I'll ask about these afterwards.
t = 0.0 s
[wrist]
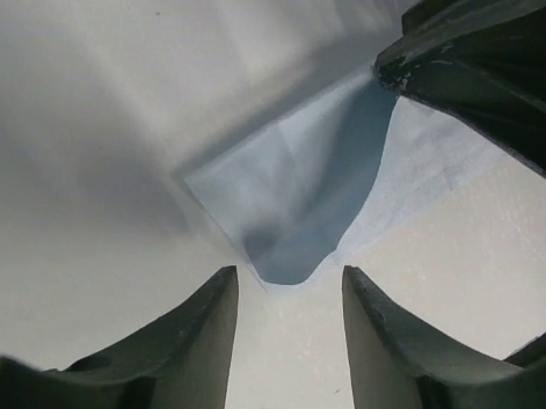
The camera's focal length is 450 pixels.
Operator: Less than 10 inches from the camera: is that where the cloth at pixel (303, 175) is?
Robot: Yes
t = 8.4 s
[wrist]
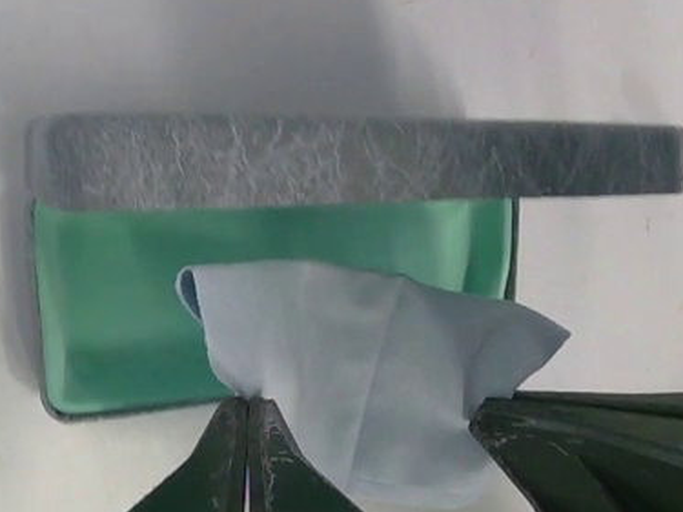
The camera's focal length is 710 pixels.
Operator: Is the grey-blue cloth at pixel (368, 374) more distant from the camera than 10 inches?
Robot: No
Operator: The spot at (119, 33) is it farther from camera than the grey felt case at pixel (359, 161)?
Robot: Yes
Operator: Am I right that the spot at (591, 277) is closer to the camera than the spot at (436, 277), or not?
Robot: No
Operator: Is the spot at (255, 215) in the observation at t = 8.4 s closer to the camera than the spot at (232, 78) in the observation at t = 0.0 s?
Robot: No
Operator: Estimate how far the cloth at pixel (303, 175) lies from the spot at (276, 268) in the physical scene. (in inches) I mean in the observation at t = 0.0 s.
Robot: 1.5 inches
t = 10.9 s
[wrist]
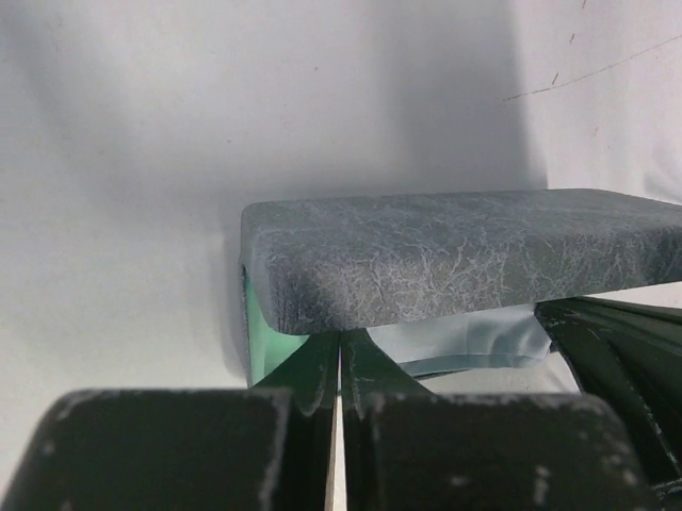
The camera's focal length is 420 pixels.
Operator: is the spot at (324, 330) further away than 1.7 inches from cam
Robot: Yes
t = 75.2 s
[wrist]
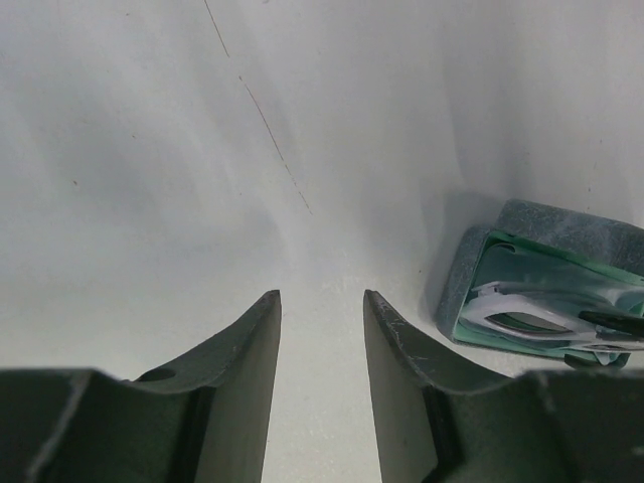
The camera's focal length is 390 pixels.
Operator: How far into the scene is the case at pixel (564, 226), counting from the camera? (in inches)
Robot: 6.3 inches
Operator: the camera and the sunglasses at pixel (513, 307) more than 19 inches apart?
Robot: No
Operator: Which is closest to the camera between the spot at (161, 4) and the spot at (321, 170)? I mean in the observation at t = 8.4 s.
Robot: The spot at (321, 170)
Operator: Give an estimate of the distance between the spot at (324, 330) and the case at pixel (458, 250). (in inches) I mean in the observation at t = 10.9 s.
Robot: 1.4 inches
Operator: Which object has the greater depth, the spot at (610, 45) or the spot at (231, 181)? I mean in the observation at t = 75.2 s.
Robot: The spot at (610, 45)
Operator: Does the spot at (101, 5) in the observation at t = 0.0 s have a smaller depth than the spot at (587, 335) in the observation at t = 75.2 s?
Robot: Yes
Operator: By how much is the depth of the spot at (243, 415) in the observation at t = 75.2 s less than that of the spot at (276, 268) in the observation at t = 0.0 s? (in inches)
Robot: 3.7 inches
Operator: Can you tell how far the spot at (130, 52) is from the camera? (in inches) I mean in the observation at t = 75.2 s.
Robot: 5.6 inches
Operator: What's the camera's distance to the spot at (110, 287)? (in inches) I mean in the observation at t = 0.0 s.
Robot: 6.2 inches
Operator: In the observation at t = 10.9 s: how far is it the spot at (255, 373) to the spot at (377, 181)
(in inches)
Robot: 3.6 inches
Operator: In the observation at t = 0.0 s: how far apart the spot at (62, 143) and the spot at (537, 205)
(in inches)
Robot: 7.7 inches
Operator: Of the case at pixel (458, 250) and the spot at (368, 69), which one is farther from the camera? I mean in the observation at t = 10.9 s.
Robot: The spot at (368, 69)
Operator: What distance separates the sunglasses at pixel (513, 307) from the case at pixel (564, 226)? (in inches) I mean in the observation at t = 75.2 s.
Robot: 2.2 inches
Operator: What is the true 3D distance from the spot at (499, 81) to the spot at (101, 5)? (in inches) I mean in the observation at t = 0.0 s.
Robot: 4.3 inches
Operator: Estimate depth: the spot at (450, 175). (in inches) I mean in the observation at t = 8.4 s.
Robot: 6.2 inches
